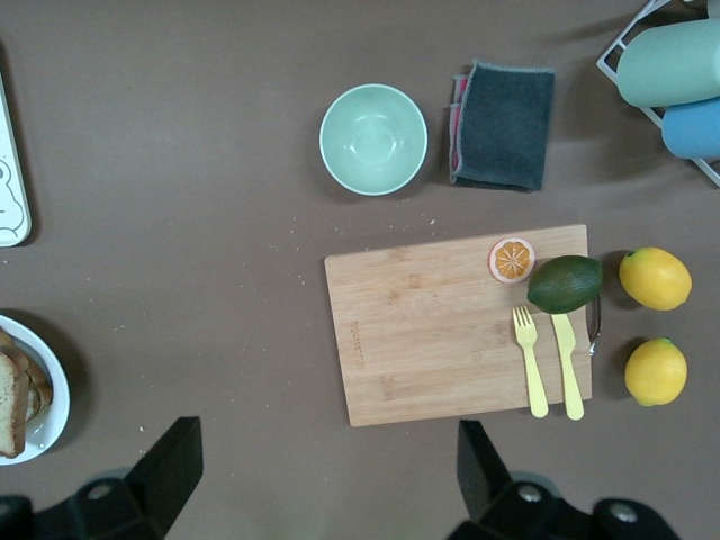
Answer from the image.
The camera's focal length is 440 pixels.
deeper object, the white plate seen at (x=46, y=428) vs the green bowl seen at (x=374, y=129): The white plate
